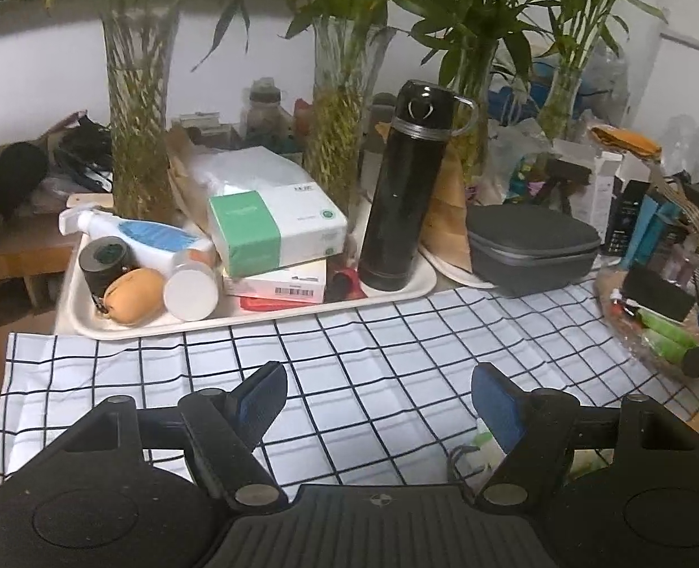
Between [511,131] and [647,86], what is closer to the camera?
[511,131]

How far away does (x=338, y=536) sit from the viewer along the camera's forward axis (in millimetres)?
51

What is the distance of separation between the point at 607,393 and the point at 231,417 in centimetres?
44.5

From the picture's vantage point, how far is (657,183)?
560 mm

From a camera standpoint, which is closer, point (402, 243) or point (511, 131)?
point (402, 243)

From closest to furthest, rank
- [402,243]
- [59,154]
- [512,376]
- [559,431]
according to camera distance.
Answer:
1. [559,431]
2. [512,376]
3. [402,243]
4. [59,154]

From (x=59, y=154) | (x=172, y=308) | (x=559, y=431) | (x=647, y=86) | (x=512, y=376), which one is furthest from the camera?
(x=647, y=86)

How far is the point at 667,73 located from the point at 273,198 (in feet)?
4.299

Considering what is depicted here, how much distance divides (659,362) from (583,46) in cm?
57.1

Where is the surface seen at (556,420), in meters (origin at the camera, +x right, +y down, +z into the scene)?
(0.044, 0.030, 0.079)

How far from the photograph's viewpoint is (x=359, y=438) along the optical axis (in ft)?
1.076

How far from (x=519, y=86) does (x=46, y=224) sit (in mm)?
1193

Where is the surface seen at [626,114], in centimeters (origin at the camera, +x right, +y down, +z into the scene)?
(92.0, -56.9, 109.9)

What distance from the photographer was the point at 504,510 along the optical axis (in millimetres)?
55

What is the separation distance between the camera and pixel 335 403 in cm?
35.3

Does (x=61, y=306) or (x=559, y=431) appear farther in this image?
(x=61, y=306)

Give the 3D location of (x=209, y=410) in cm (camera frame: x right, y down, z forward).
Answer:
(-3.2, 2.9, 9.0)

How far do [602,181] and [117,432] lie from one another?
0.737 m

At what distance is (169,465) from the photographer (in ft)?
0.892

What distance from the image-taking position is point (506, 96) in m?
1.054

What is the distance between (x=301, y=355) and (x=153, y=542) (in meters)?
0.348

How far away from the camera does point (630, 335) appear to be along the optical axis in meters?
0.466

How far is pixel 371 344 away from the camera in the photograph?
1.380ft
